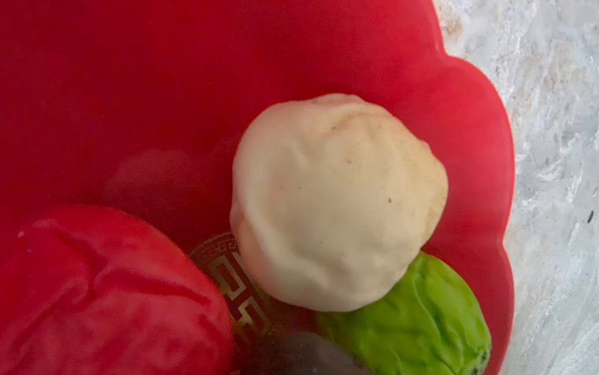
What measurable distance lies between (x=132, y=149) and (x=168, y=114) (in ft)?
0.055

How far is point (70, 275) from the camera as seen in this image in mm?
84

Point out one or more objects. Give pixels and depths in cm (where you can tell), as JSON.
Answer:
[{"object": "green netted fruit", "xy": [424, 342], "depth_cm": 13.6}, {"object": "wrinkled red fruit", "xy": [58, 342], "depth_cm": 8.1}, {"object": "glossy dark brown fruit", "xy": [298, 371]}, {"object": "cream fruit", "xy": [336, 203], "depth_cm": 11.0}]

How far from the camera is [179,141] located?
141 mm

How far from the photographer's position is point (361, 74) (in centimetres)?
15.1

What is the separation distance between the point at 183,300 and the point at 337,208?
1.83 inches

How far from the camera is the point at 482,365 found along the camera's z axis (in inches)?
5.84

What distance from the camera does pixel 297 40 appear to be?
137 millimetres

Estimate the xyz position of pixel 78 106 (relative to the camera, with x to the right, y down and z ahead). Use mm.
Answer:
(-62, -21, 111)

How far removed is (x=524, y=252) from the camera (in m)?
0.285

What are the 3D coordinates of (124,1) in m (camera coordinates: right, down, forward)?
(-0.044, -0.043, 0.100)

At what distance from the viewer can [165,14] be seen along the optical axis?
0.354 ft

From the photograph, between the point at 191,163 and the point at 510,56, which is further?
the point at 510,56

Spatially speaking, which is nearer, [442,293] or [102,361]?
[102,361]

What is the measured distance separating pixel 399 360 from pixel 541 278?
0.757ft

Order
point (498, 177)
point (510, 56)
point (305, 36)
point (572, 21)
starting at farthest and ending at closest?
point (572, 21), point (510, 56), point (498, 177), point (305, 36)

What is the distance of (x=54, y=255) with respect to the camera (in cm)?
8.6

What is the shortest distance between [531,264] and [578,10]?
175 millimetres
